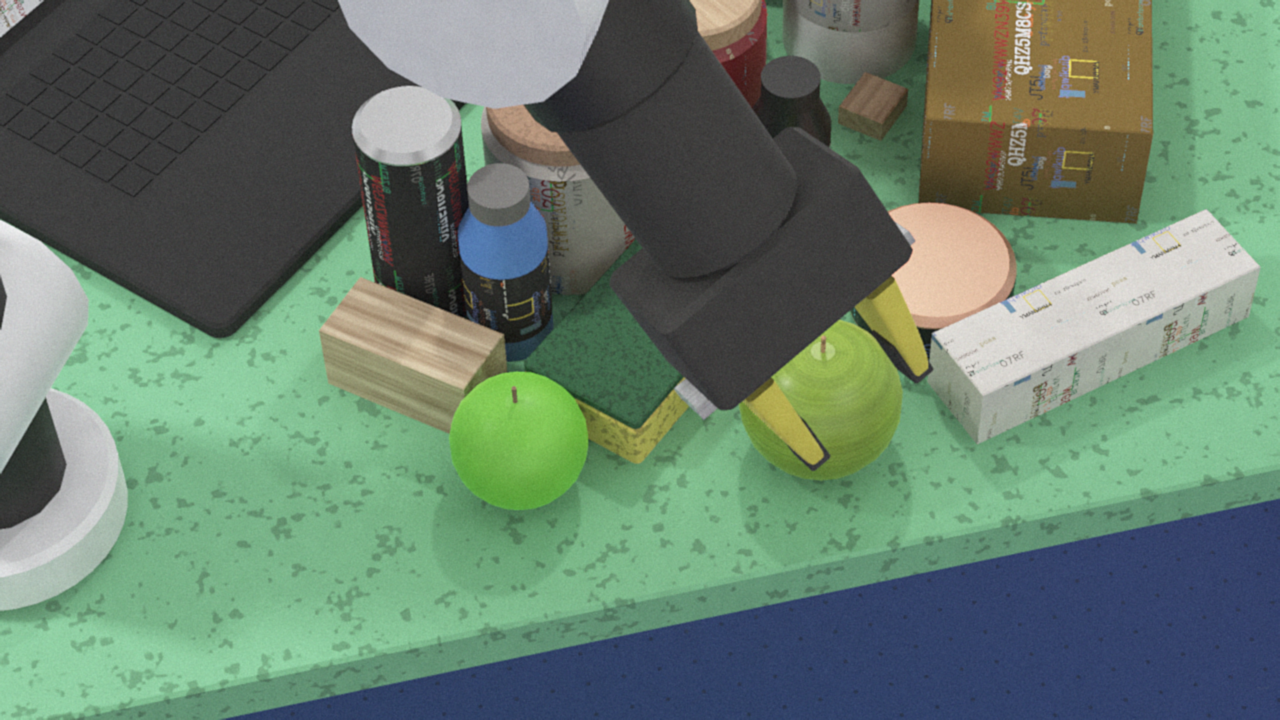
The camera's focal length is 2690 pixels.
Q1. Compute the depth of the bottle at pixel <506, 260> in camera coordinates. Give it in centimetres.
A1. About 132 centimeters.

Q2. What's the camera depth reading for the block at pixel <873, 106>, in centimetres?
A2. About 147 centimeters.

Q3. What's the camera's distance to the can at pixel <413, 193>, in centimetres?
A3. About 131 centimeters.

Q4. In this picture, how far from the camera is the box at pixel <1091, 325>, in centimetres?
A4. About 134 centimeters.

